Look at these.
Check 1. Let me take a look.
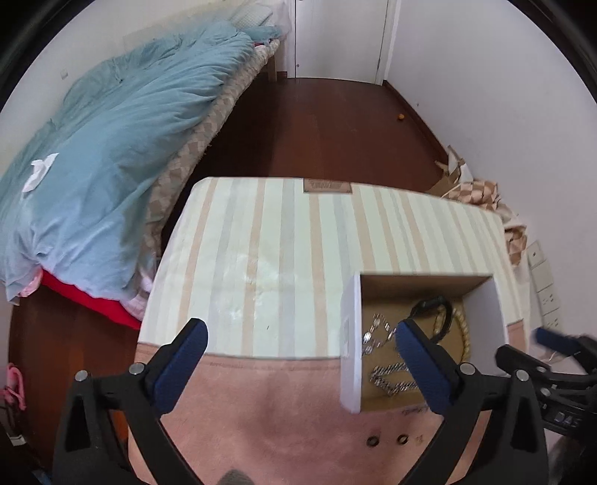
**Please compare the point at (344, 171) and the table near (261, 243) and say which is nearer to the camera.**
Should be the table near (261, 243).

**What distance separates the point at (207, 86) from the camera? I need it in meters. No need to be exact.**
It's 0.43m away.

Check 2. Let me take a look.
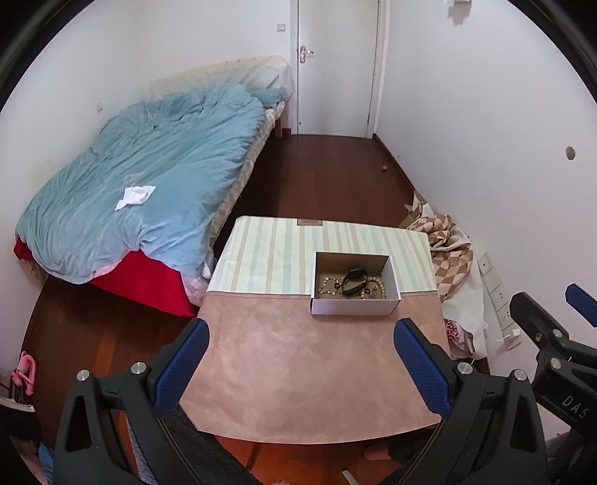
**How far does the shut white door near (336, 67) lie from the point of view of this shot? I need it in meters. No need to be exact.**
Maybe 1.76m.

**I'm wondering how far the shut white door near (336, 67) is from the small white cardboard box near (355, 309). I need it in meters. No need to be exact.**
They're about 2.42m apart.

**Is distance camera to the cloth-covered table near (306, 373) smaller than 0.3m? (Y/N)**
N.

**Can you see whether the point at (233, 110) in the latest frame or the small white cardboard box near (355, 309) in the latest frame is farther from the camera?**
The point at (233, 110) in the latest frame is deeper.

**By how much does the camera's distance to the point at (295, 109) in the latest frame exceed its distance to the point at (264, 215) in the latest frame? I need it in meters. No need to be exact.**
By about 0.74m.

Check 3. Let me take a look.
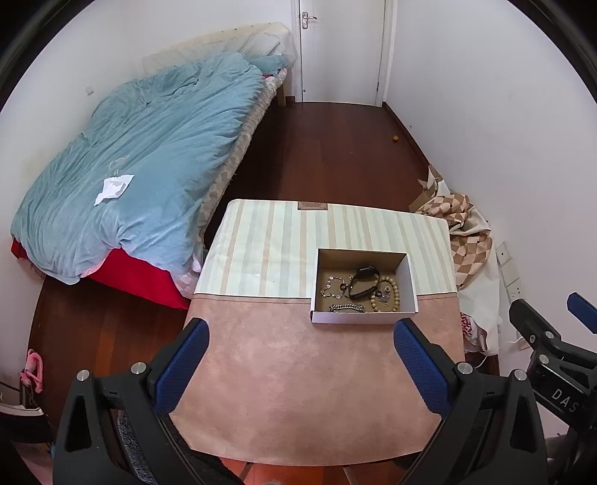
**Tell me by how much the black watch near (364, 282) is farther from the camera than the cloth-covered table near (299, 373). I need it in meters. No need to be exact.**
0.09m farther.

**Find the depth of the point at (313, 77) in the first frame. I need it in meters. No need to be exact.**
The depth is 1.75m.

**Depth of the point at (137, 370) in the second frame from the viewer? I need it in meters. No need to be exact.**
It's 0.06m away.

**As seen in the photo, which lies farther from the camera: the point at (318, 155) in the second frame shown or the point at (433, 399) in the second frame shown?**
The point at (318, 155) in the second frame shown is the farther one.

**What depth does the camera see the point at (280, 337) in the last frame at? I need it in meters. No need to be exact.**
The camera is 0.40m from the point at (280, 337) in the last frame.

